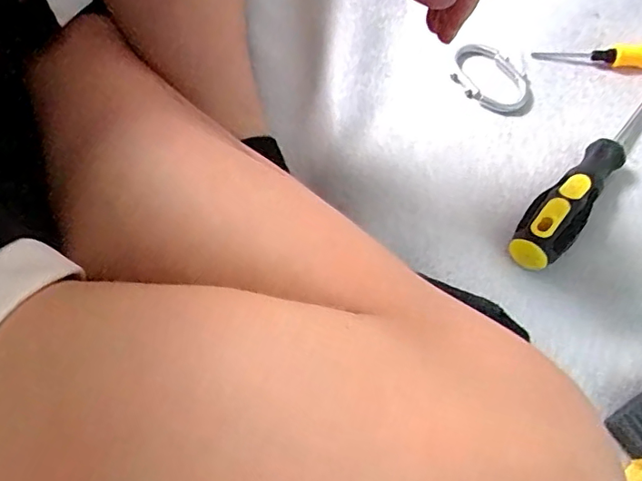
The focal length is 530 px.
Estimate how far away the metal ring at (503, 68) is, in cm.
39.1
